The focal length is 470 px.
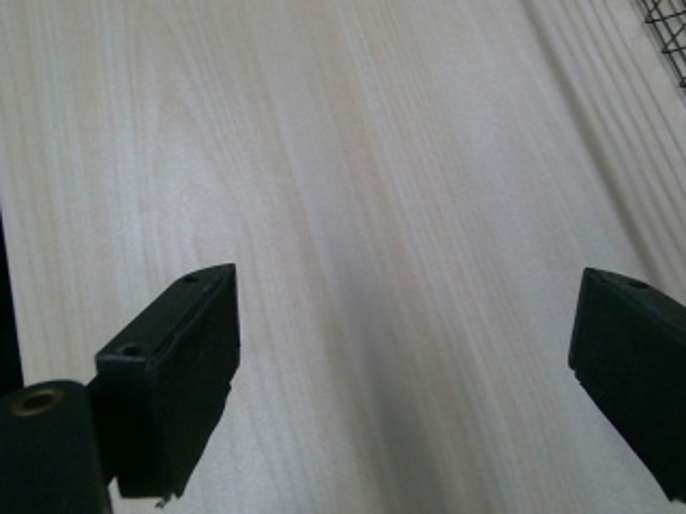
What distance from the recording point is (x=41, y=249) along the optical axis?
169 millimetres

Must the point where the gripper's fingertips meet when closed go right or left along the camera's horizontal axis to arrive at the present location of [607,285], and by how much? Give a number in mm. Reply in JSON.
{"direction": "right", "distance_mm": 35}

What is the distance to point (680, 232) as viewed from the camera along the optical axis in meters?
0.148

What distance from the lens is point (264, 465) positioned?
0.479 feet

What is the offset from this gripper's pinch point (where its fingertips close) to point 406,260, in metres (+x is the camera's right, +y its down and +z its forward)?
(0.008, -0.005, 0.043)

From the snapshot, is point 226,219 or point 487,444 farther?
point 226,219

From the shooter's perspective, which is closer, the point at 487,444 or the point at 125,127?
the point at 487,444

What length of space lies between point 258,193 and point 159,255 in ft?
0.132

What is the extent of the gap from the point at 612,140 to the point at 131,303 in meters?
0.174

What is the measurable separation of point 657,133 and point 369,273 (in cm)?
11.0

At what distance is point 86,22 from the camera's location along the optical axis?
0.188 m

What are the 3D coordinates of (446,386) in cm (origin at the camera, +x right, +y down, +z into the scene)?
(3.3, 4.1, 14.5)

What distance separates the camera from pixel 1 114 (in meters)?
0.182

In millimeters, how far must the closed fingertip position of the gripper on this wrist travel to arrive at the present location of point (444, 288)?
45

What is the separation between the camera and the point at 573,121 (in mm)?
159

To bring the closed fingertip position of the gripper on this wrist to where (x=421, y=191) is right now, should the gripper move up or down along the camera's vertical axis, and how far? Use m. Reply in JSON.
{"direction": "up", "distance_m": 0.029}

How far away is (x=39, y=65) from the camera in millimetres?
185

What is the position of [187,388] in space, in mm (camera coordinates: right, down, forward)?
(-24, 20, 73)

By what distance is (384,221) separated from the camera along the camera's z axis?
0.159 meters

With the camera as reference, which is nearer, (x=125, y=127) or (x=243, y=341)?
(x=243, y=341)

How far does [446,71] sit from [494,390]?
0.113 m

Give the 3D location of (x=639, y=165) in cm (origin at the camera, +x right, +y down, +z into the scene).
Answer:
(10.1, -3.1, 15.4)

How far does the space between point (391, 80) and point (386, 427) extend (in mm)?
121

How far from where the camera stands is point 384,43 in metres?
0.173

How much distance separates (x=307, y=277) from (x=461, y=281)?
0.051 meters
